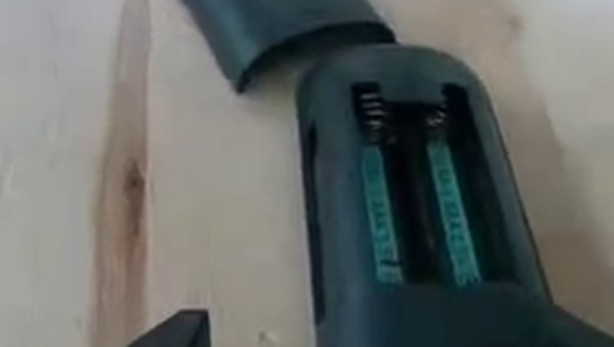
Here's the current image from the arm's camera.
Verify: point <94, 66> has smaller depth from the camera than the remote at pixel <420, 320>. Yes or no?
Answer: no
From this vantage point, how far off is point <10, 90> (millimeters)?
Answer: 172 mm
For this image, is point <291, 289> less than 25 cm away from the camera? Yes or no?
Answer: yes
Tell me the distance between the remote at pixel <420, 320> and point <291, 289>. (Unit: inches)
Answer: 1.3 in
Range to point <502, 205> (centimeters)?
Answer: 13.1 cm
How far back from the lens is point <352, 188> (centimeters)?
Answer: 13.3 cm
